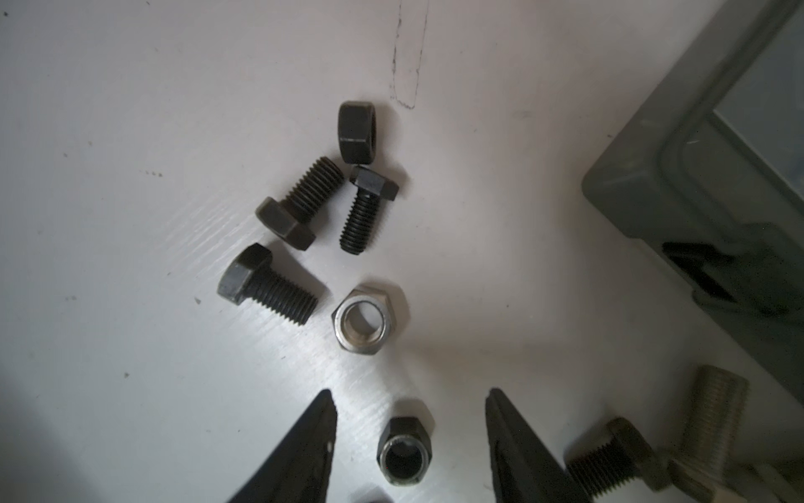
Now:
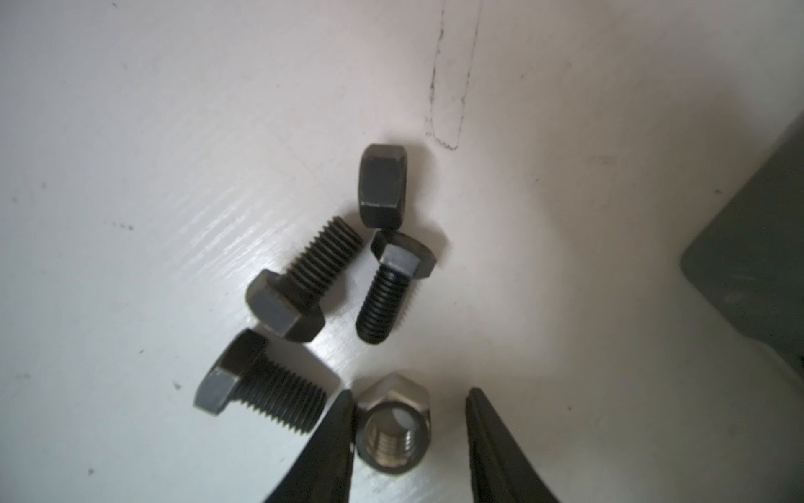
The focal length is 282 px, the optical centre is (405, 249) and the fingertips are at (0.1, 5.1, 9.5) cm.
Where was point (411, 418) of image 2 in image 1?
[376, 312]
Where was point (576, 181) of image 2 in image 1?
[504, 130]
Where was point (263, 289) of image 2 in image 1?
[269, 204]
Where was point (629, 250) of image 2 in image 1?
[544, 181]
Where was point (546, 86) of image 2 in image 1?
[480, 60]
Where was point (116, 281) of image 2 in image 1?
[148, 218]
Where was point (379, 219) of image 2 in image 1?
[354, 154]
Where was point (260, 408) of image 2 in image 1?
[267, 302]
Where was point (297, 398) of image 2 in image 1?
[294, 297]
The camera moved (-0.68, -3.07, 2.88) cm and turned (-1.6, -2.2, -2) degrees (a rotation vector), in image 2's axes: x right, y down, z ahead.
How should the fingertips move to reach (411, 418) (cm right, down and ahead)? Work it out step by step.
In image 1: (376, 312)
Lens distortion: small
Without the rotation = (376, 312) rotated by (1.6, 2.2, 2) degrees = (385, 303)
Shift in y = 303 - 418 = -115 px
Pixels from centre = 303 - 249 = 54 px
Depth = (focal length * move down - pixels from centre * move ahead) / shift = (282 * (-3.07) - 54 * 2.88) / (-115) = (-865.74 - 155.52) / (-115) = -1021.26 / (-115) = 8.9 cm
Right of the camera: about 0.2 cm
Down from the camera: about 4.9 cm
Offset = (right, down, depth) - fingertips = (0.2, 4.9, 8.9) - (0.1, 5.1, 9.5) = (0.1, -0.2, -0.6) cm
Is that point where the fingertips would close? yes
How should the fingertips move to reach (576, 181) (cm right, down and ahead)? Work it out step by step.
In image 1: (504, 130)
Lens distortion: small, but non-square pixels can throw off triangulation
Depth by eye: about 9.7 cm
Right of the camera = (x - centre x) * depth / focal length = (576 - 405) * 9.7 / 282 = 5.9 cm
Down from the camera = (y - centre y) * depth / focal length = (181 - 249) * 9.7 / 282 = -2.3 cm
Offset = (right, down, depth) - fingertips = (5.9, -2.3, 9.7) - (0.1, 5.1, 9.5) = (5.8, -7.4, 0.2) cm
Is that point where the fingertips would close? no
